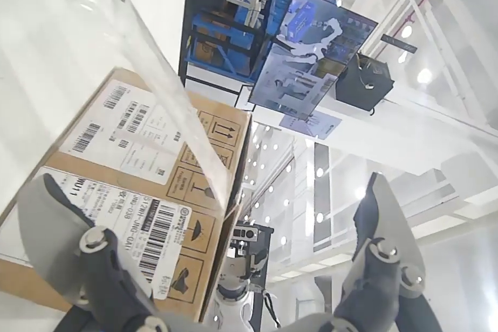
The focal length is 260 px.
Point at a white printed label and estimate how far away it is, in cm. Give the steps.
Pixel: (127, 133)
Edges: (84, 114), (181, 147)
Span in pixels = sqrt((181 - 84)**2 + (147 - 114)**2) = 102 px
Actual span ~ 9.6 cm
Distance = focal length * actual span / span in pixels = 260 * 9.6 / 102 = 24.5 cm
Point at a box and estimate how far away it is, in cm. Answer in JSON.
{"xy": [154, 195], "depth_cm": 22.2}
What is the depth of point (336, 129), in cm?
420.3
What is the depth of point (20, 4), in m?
0.135
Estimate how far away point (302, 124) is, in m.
4.203
